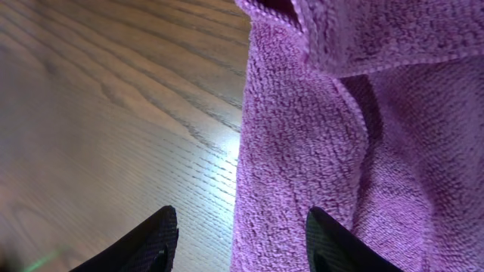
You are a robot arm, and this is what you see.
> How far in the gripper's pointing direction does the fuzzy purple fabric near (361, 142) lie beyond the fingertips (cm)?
Around 3.0 centimetres.
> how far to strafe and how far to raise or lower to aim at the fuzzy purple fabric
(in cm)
Right 5.7 centimetres and up 2.1 centimetres.
